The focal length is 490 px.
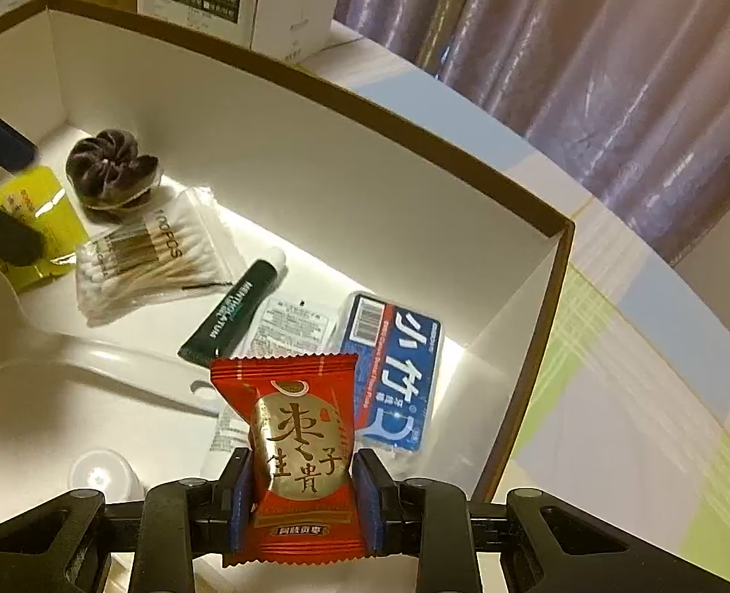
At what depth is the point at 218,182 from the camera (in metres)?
0.290

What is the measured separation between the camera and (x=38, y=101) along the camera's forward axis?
10.93 inches

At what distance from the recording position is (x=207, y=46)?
222 mm

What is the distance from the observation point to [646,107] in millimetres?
1046

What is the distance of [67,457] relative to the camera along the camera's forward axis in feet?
0.646

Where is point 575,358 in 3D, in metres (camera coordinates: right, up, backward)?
(0.145, -0.040, -0.318)

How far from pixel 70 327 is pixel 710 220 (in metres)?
1.348

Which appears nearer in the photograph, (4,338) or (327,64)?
(4,338)

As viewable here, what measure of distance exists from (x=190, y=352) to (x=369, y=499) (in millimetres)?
164

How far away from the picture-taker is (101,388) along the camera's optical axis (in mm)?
221

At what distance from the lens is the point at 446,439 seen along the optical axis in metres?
0.211

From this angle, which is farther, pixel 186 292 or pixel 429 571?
pixel 186 292

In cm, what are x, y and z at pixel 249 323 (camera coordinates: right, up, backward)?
(-6.2, -1.4, -26.2)

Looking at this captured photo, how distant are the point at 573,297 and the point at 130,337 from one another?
30.1 centimetres

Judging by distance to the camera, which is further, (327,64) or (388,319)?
(327,64)

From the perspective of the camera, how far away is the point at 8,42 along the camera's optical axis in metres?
0.222

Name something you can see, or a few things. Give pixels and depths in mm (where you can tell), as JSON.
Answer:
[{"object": "cotton swabs", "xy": [153, 265], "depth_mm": 245}, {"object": "scrunchie", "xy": [113, 169], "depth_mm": 258}, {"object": "tube", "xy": [233, 315], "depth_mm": 256}, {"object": "white brown-rimmed box", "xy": [525, 308]}]

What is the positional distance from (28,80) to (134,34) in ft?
0.333
